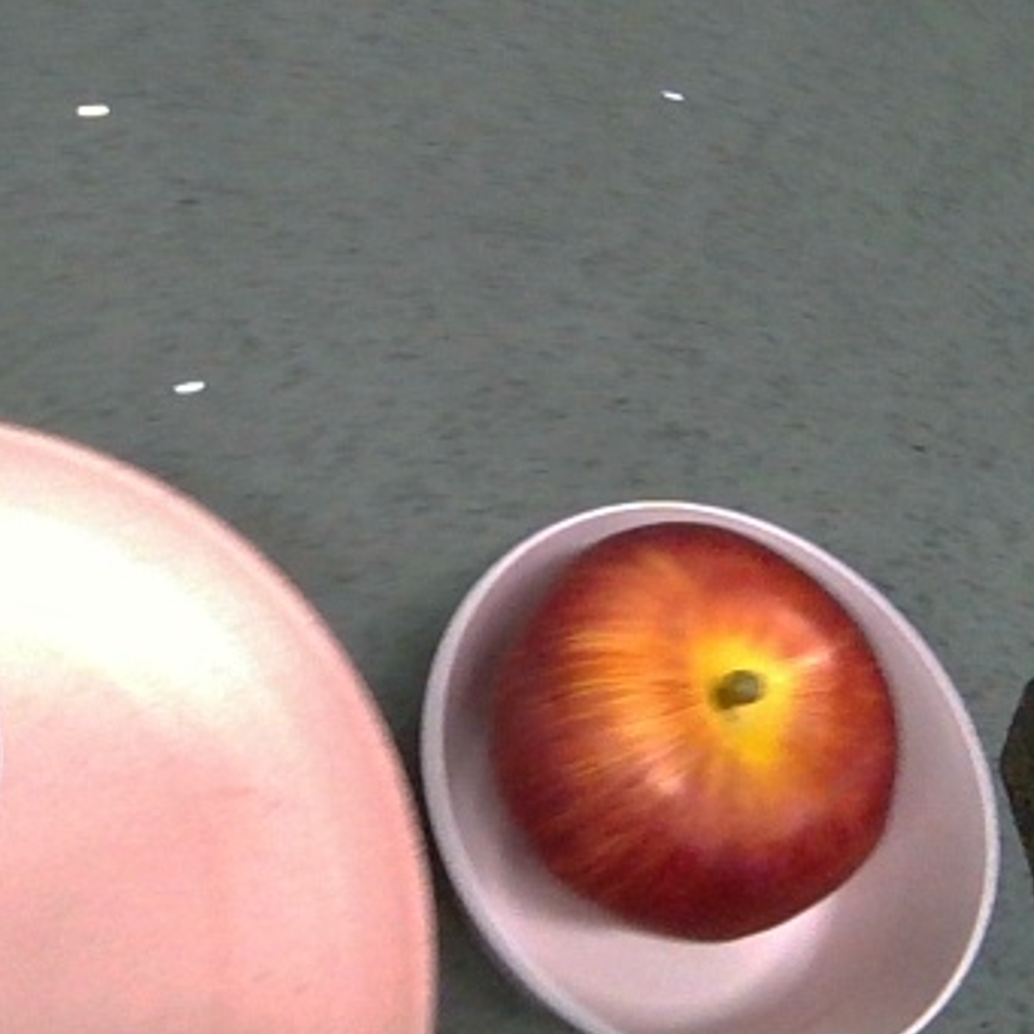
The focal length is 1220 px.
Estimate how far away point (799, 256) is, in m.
0.397
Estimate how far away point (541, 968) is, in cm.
21.7
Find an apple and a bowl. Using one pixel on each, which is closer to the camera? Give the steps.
Apple: pixel (692, 753), depth ≈ 21.3 cm
Bowl: pixel (808, 999), depth ≈ 24.2 cm
Compare the depths: 21.3 < 24.2
Closer to the camera: apple
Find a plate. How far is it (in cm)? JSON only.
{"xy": [186, 1014], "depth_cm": 23.6}
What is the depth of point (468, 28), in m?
0.427
